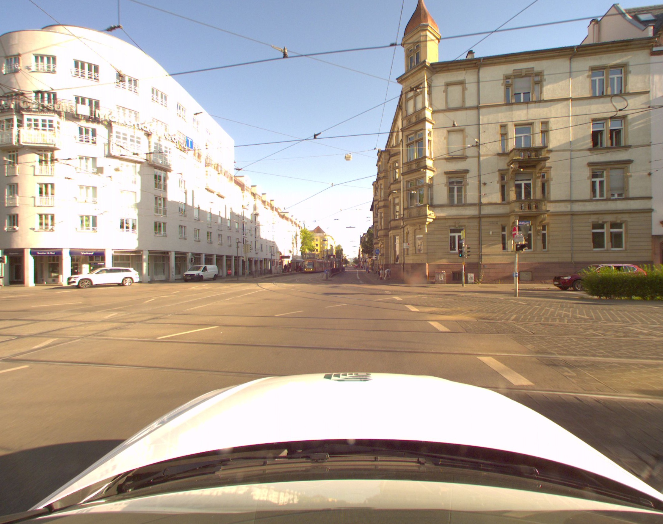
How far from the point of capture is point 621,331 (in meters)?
6.30

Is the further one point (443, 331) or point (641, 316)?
point (641, 316)

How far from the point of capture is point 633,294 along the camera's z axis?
12126 mm

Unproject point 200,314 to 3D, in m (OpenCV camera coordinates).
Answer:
(-4.16, 1.64, 9.40)

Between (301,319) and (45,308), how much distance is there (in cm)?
1040

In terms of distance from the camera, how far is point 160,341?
6099 millimetres

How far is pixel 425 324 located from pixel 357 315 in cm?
221

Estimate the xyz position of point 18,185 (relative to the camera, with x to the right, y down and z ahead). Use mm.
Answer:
(-28374, -6818, 27484)

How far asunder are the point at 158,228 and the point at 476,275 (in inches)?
1312

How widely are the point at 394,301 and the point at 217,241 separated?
37897 millimetres

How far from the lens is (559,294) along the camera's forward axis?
15.4 metres

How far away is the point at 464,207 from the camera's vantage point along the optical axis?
23011 mm

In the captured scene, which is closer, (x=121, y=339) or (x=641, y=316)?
(x=121, y=339)

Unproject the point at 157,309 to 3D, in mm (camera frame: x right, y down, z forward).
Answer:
(-6273, 1674, 10673)

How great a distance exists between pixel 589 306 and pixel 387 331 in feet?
28.2

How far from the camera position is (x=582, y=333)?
6184 mm

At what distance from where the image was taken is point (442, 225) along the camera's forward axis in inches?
922

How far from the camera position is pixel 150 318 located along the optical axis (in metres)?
8.74

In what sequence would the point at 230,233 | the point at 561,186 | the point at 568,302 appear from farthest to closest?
1. the point at 230,233
2. the point at 561,186
3. the point at 568,302

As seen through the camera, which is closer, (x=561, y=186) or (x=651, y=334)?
(x=651, y=334)

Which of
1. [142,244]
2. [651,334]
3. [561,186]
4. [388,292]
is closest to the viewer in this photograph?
[651,334]

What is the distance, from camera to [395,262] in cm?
3079

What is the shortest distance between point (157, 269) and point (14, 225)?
12132 millimetres
